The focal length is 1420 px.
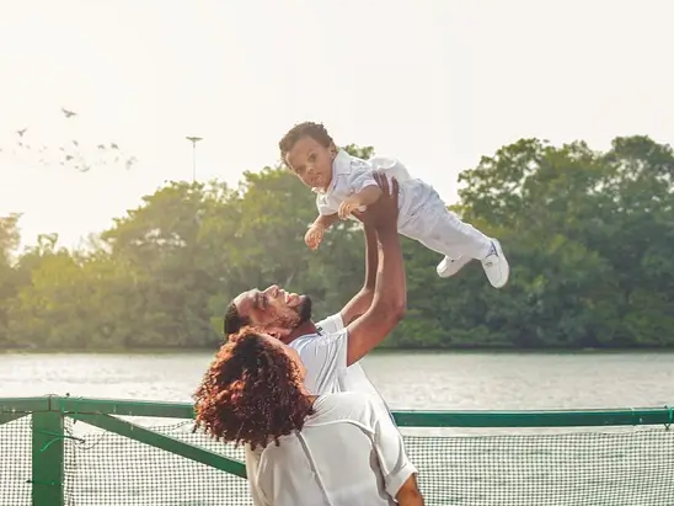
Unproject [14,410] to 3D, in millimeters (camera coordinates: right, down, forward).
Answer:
(-1351, 659, 5933)

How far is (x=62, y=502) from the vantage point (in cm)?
596

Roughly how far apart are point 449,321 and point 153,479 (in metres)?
64.8

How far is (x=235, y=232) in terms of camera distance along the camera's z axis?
74051 mm

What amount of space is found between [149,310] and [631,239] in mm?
24966

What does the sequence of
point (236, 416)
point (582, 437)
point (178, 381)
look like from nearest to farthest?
point (236, 416) < point (582, 437) < point (178, 381)

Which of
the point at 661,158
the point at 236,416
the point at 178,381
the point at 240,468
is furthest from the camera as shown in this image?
the point at 661,158

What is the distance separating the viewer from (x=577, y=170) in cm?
7539

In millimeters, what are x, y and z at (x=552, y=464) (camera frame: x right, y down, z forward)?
(957, 938, 6289)

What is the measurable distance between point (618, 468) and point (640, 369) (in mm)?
48603

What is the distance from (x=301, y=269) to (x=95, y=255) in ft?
51.5

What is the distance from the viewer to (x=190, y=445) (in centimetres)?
592

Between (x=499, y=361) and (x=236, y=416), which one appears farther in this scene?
(x=499, y=361)

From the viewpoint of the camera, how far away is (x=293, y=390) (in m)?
3.79

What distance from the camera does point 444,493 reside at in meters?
6.19

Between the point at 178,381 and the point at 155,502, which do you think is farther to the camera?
the point at 178,381

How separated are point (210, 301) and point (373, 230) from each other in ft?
220

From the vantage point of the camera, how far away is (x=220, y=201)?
77794 mm

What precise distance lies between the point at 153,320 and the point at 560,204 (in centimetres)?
2201

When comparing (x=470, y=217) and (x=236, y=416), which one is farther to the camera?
(x=470, y=217)

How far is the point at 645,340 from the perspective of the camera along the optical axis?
6910 centimetres

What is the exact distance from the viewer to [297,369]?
385 centimetres

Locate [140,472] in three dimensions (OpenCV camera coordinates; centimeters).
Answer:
(-87, 98, 632)
